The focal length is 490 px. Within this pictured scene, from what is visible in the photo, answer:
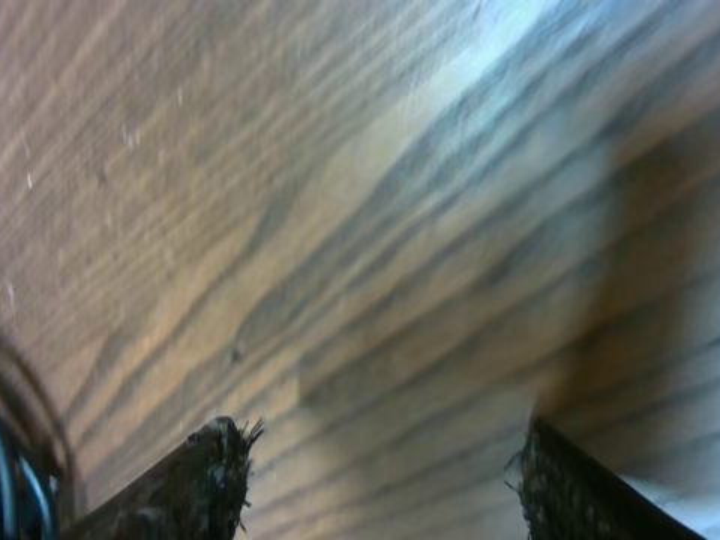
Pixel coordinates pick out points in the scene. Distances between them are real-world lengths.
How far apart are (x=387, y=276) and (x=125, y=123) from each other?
7.3 centimetres

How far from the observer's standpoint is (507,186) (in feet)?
0.273

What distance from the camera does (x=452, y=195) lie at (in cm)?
8.8

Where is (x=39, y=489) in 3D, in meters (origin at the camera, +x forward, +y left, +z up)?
(0.187, 0.118, -0.081)

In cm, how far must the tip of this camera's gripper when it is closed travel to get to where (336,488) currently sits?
4.0

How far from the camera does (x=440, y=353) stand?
0.100 m

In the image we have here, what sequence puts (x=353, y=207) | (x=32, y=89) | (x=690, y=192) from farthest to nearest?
(x=32, y=89) → (x=353, y=207) → (x=690, y=192)

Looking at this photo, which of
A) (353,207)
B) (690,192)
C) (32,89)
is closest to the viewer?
(690,192)

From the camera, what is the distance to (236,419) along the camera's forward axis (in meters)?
0.134

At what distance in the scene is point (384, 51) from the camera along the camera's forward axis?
0.086m

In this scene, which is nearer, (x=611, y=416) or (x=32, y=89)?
(x=611, y=416)

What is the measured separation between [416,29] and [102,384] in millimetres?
140

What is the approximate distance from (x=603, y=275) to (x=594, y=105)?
0.028 meters

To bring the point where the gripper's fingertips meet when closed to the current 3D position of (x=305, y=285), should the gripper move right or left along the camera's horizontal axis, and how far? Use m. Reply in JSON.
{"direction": "left", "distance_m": 0.018}

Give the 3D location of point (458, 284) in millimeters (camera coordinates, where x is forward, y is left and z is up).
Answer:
(93, -19, -3)

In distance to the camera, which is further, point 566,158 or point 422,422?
point 422,422

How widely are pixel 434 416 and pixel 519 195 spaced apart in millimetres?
51

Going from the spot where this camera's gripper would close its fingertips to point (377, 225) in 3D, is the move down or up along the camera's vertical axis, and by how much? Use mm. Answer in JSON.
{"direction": "up", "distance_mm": 43}

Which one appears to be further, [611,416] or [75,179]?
[75,179]

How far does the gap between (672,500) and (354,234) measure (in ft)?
0.260

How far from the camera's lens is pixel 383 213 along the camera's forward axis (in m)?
0.096

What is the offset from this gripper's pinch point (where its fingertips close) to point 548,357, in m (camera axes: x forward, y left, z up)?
(-0.005, -0.029, 0.018)

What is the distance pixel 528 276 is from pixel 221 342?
0.080m

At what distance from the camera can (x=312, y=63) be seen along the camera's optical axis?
3.64 inches

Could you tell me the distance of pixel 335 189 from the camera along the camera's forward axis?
9.9 cm

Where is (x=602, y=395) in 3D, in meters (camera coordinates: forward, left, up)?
(0.087, -0.045, -0.023)

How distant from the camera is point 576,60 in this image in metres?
0.073
